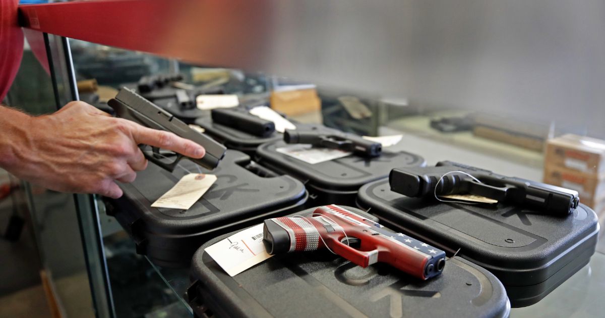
(1) ok so the black handgun at <483, 187> and the handwritten paper tag at <311, 153>, which one is further away from the camera in this shot
Answer in a sentence.
Solution: The handwritten paper tag sits farther back.
(2) What's the camera's distance to the black pistol case at <493, 238>? Use m. A rough figure will do. Tell me briefly.
Solution: Looks like 0.50 meters.
(3) Are the camera and the red white and blue handgun at <351, 241> more than 0.2 meters apart? Reply YES or NO.
Solution: YES
(4) How far off is the cardboard box at <296, 102> from whoever took this picture? Use m. A rough figure will do. Tell me briefly.
Solution: 1.25 meters from the camera.
(5) I wonder if point <507, 162> is further away from the camera than point <9, 126>. Reply YES or NO.
Solution: YES
(6) Between point <598, 49> and point <327, 36>, which is nearer the lens? Answer in a sentence.
Solution: It looks like point <598, 49> is nearer.
